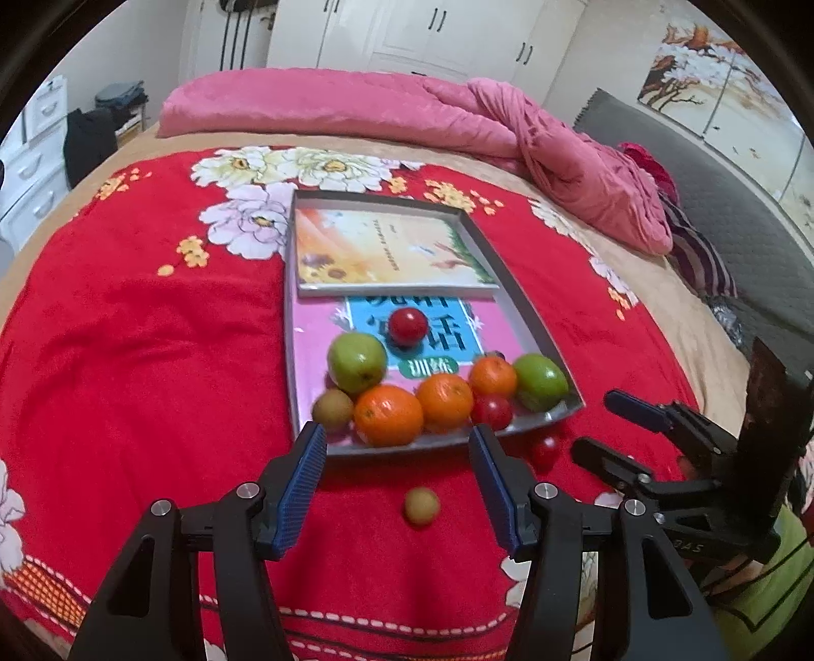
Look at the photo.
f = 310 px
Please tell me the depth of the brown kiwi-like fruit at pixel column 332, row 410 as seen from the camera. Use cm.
The depth is 18.0 centimeters.
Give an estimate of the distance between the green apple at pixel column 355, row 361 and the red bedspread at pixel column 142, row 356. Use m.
About 0.177 meters.
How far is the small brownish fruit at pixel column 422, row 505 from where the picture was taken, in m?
Looks like 0.173 meters.
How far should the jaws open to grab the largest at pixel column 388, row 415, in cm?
That'd be about 4.2 centimeters.
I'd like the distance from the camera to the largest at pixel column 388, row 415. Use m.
It's 0.173 meters away.
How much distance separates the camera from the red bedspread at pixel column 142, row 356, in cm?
Estimated at 18.6 centimeters.
